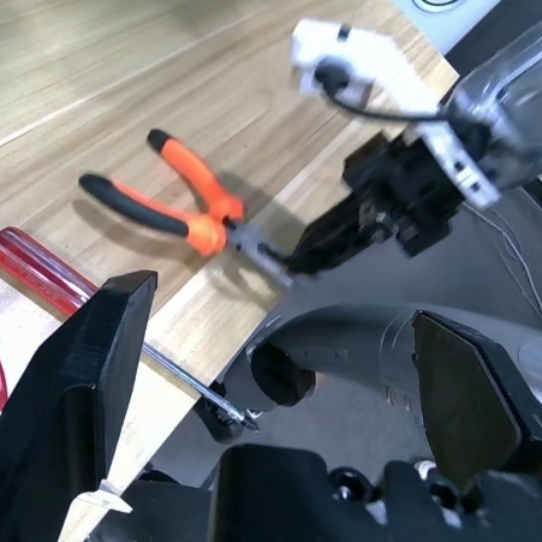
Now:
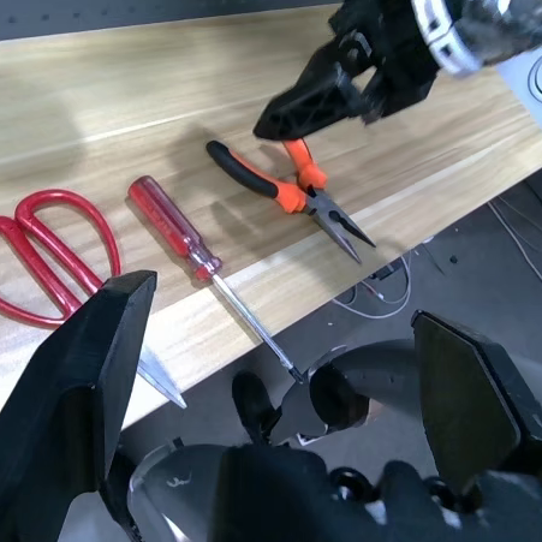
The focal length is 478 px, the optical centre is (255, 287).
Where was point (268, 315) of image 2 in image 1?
[201, 359]
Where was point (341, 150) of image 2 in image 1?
[239, 126]
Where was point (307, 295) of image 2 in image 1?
[238, 319]
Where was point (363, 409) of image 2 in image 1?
[310, 384]
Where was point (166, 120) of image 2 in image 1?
[12, 137]
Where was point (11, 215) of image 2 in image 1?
out of view
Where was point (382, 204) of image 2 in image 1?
[297, 183]
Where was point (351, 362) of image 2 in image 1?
[289, 337]
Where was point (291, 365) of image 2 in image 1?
[241, 419]
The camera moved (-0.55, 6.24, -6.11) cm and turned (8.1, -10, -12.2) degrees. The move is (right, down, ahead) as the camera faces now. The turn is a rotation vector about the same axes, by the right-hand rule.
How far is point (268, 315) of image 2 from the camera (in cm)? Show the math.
In image 1: (201, 359)
Lens distortion: small
Without the rotation = (201, 359) rotated by (-8.1, 10, 12.2) degrees = (262, 424)
Shift in y = 424 - 315 = 109 px
Pixels from centre = 424 - 287 = 137 px
Depth = (focal length · move down - pixels from centre · move ahead) / shift = (478 · 6.24 - 137 · (-6.11)) / 109 = (2982.72 - (-837.07)) / 109 = 3819.79 / 109 = 35.0 cm
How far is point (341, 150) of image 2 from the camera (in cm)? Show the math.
In image 1: (239, 126)
Lens distortion: small
Without the rotation = (239, 126) rotated by (-8.1, 10, 12.2) degrees = (348, 205)
Shift in y = 205 - 150 = 55 px
Pixels from centre = 205 - 287 = -82 px
Depth = (focal length · move down - pixels from centre · move ahead) / shift = (478 · 6.24 - (-82) · (-6.11)) / 55 = (2982.72 - 501.02) / 55 = 2481.7 / 55 = 45.1 cm
